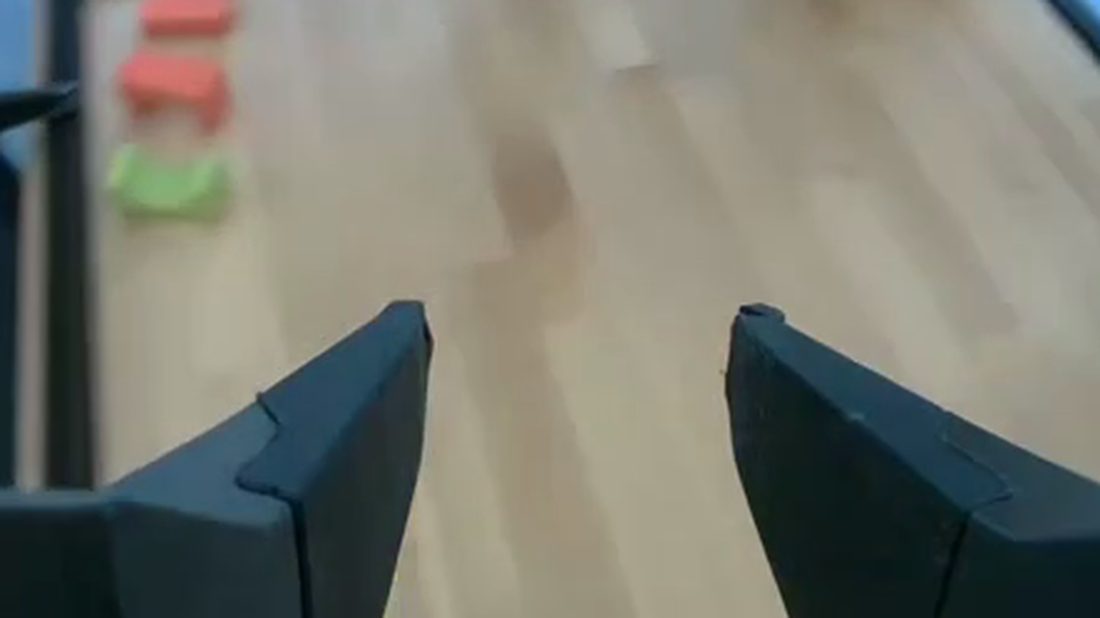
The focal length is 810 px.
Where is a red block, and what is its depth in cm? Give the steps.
Position in the image: (162, 78)
Edges: (120, 70), (228, 99)
Apparent size = sqrt((228 - 120)**2 + (99 - 70)**2) = 112 px
Physical size ~ 7.0 cm
Distance = focal length * physical size / apparent size = 810 * 7.0 / 112 = 50.6 cm
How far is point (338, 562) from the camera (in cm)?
6.8
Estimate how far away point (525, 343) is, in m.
0.457
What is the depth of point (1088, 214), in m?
0.523
